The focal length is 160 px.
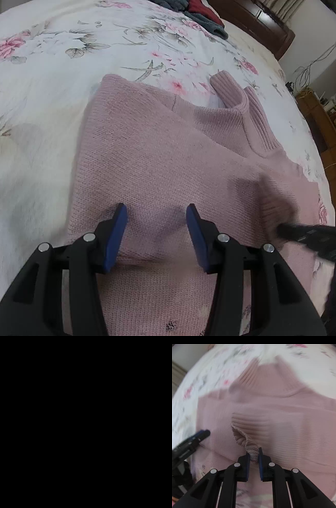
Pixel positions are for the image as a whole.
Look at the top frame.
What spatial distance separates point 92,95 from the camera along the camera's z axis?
0.13m

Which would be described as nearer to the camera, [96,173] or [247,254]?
[247,254]

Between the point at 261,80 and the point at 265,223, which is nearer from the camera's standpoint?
the point at 265,223

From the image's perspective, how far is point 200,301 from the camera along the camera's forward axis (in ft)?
0.33

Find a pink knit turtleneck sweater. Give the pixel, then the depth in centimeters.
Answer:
[155, 155], 13.5 centimeters

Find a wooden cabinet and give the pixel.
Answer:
(332,134)

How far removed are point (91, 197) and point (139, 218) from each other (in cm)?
3.8

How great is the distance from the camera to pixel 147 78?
0.583 feet

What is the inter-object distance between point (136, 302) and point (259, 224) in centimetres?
15.2

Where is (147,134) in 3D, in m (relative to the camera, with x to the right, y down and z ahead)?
(-0.018, -0.030, 0.136)

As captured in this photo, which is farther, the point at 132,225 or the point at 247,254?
the point at 132,225

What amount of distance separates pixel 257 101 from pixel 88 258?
1.182 ft

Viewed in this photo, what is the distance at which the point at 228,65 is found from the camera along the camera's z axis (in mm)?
365

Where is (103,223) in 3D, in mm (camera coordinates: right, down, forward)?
(-37, 33, 84)

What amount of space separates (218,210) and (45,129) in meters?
0.17

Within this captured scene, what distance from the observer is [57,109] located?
10.7 centimetres

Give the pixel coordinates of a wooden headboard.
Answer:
[259, 26]

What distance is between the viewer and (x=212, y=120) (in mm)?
189

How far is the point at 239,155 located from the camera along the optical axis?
0.19m

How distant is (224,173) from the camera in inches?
6.43

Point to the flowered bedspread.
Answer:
[34, 77]
